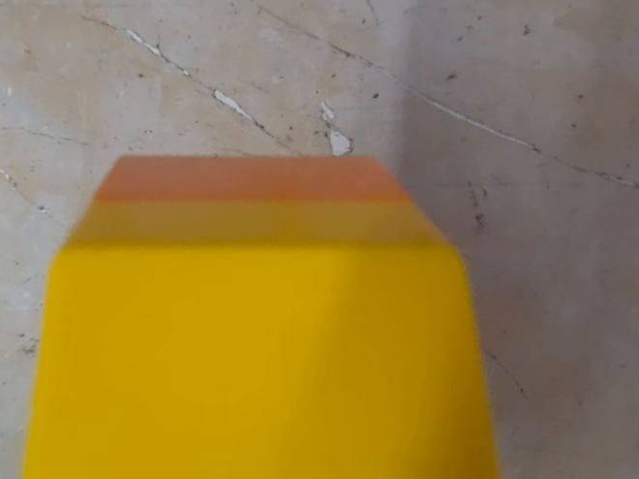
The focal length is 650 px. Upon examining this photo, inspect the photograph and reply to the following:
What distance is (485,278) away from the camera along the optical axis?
206 millimetres

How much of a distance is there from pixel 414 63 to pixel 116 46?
0.267 ft

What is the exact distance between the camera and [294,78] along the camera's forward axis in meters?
0.18

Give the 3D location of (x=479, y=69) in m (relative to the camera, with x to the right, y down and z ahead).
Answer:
(0.043, -0.044, 0.188)

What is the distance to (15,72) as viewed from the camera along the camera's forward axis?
0.16 metres

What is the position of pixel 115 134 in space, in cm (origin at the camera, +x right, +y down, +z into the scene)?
(-5.6, -2.7, 17.3)

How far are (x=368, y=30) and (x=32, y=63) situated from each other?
0.09 meters

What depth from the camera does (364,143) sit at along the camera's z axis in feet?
0.61

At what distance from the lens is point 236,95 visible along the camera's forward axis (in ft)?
0.58

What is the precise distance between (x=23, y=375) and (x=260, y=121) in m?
0.10

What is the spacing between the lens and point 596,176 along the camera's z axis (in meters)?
0.20

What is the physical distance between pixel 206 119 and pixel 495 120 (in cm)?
8.2

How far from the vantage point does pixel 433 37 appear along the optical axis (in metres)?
0.18

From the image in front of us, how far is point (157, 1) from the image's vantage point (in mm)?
166

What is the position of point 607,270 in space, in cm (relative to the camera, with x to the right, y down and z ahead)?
(8.6, 0.8, 21.3)

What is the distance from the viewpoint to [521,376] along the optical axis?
0.714 ft

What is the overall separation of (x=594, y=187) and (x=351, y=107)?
3.03 inches
